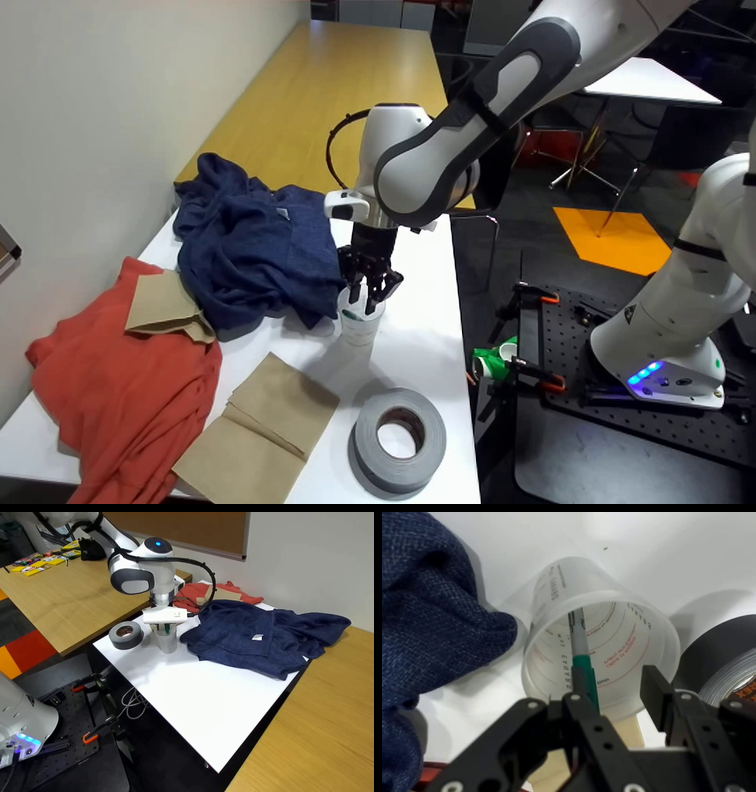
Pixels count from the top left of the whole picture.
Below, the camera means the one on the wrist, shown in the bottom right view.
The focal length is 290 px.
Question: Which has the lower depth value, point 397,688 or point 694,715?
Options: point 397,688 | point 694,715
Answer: point 694,715

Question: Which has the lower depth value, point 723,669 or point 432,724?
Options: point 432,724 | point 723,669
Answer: point 723,669

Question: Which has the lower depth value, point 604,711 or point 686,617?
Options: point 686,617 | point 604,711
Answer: point 604,711

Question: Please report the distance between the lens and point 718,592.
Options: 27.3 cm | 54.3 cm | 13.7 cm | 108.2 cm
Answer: 27.3 cm

